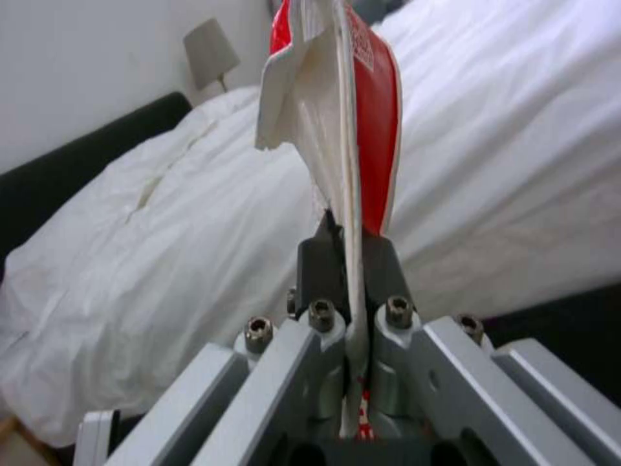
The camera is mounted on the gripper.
Depth of point column 447, row 161 from the viewer? 321 mm
Depth of point column 209, row 282 from the viewer? 455 mm
Depth of point column 87, row 327 from the viewer? 543 mm
Depth of point column 512, row 305 from the viewer? 362 mm
Depth of point column 424, row 176 from the viewer? 330 mm
Depth of point column 322, row 309 from the viewer? 94 mm
Find the distance between point column 369, row 148 and the camera. 135 mm
